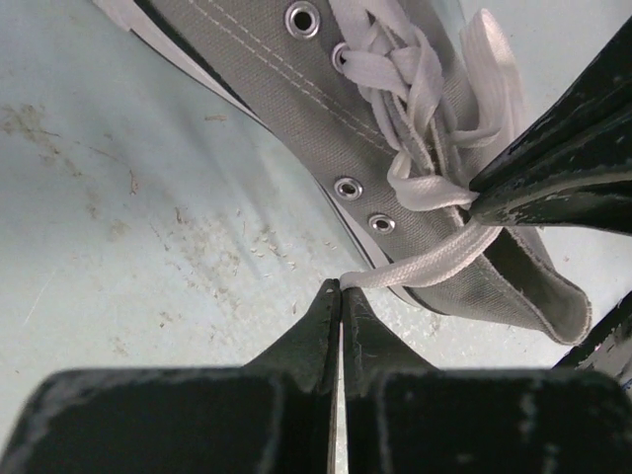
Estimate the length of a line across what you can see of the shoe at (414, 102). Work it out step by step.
True span: about 7.6 cm
Edge pixels: (320, 185), (498, 30)
Span in pixels = sqrt((498 - 320)^2 + (185 - 30)^2) = 236 px
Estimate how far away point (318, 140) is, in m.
0.126
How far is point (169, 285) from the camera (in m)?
0.158
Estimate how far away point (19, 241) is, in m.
0.133
